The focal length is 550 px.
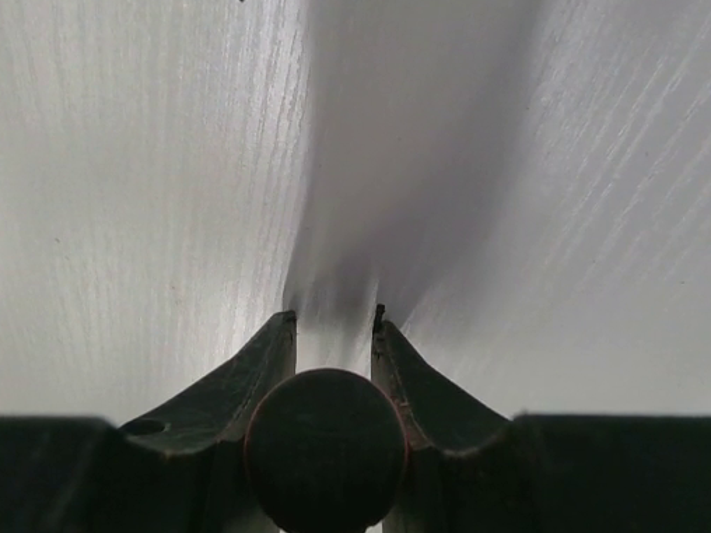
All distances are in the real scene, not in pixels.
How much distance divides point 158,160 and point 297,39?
44mm

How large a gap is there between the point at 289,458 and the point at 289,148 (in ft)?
0.213

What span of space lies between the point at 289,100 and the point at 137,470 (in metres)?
0.084

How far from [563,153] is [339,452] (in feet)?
0.240

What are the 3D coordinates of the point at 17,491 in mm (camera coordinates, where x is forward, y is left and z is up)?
(32, 20, -13)

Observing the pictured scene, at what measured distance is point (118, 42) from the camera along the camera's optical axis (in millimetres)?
106

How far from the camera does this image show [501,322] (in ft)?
0.471

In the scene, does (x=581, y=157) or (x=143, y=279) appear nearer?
(x=581, y=157)

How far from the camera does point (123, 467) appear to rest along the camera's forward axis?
4.1cm

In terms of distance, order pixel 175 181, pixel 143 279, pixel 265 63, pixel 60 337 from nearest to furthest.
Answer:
pixel 265 63
pixel 175 181
pixel 143 279
pixel 60 337

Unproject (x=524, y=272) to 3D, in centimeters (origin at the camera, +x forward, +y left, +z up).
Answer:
(13.2, -4.0, -0.1)

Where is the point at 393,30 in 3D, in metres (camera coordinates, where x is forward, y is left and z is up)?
(0.099, -0.007, 0.043)

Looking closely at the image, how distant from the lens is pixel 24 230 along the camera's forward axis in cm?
14.2

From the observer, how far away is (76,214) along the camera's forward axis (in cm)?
13.6

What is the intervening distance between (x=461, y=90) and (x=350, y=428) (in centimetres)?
6.5

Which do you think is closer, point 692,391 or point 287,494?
point 287,494

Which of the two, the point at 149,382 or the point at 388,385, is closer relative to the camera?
the point at 388,385

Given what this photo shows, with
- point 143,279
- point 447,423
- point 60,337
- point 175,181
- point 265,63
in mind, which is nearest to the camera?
point 447,423

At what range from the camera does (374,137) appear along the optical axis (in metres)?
0.113

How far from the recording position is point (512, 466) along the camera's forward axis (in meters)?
0.040

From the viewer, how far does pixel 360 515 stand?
0.079 metres

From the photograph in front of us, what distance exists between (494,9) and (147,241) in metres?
0.097

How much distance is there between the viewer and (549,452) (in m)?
0.036
